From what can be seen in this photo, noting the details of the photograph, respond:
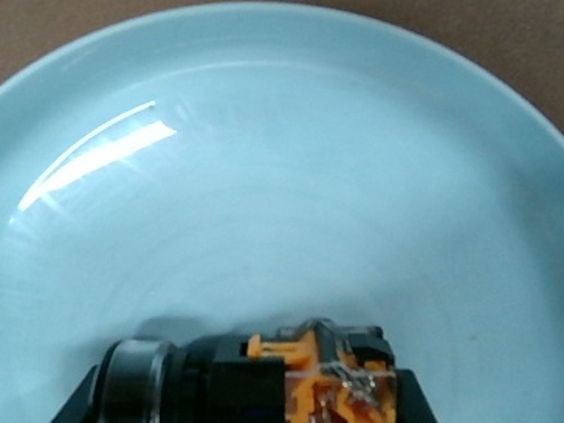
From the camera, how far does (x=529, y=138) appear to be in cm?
13.3

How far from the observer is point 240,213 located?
0.14 metres

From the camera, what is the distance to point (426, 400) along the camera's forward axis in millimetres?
153

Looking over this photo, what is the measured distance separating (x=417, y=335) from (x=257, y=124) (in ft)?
0.21

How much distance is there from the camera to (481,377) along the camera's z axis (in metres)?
0.15

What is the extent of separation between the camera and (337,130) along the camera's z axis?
14.0 cm

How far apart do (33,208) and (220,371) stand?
59 mm

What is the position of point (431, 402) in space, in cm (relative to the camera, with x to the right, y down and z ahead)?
(3.8, 4.8, 15.3)

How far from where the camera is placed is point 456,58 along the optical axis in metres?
0.13

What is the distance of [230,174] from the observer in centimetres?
14.3

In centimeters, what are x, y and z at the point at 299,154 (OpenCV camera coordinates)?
(0.4, -1.4, 14.2)

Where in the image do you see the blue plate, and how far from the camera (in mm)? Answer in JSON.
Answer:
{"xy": [256, 118], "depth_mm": 139}

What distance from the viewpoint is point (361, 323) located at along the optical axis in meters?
0.15

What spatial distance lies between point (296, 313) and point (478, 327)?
0.147 ft

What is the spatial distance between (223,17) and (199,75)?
15mm
